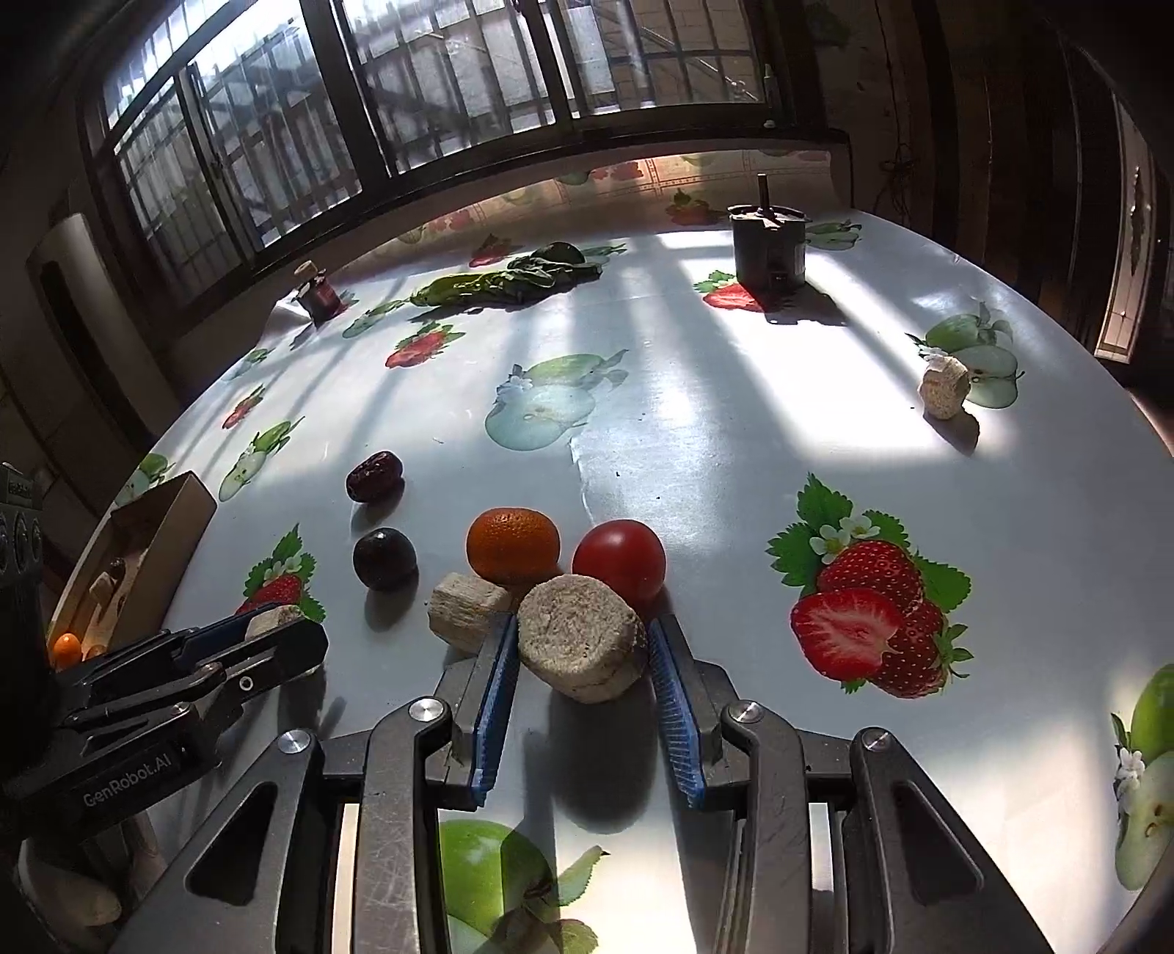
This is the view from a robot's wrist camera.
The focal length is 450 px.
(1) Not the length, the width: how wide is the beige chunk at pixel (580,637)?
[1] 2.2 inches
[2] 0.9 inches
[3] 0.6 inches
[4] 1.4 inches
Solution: 4
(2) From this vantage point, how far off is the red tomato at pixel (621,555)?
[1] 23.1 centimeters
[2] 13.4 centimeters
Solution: 2
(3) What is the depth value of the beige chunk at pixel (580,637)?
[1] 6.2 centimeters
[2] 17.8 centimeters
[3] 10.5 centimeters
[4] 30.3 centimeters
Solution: 3
